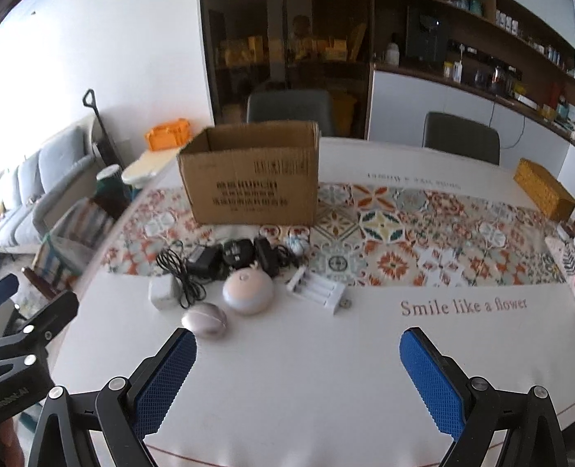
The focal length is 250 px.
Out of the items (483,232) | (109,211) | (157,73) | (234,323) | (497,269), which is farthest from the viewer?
(157,73)

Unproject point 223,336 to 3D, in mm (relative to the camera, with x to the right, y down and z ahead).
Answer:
(-86, 134, 307)

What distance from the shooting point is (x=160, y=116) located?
1619mm

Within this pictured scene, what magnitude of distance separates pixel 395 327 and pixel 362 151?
569 mm

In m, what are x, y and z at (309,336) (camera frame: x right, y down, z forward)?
(0.028, 0.131, 0.303)

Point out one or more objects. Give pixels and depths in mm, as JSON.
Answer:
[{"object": "dining table", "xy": [335, 387], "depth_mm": 251}, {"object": "patterned runner", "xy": [397, 227], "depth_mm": 455}]

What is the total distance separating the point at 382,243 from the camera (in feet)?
1.391

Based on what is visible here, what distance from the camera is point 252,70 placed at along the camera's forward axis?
3.848 feet

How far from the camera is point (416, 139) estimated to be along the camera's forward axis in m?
1.147

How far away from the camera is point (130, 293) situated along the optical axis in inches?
14.39

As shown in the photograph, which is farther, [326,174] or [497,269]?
[326,174]

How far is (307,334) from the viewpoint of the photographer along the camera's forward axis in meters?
0.306

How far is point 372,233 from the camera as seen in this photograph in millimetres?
444

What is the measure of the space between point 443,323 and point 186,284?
0.384 meters

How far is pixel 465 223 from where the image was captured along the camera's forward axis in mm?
460

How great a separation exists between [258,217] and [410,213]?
1.016 ft

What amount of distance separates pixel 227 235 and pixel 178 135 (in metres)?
1.392

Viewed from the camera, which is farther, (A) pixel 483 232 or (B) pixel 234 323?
(A) pixel 483 232
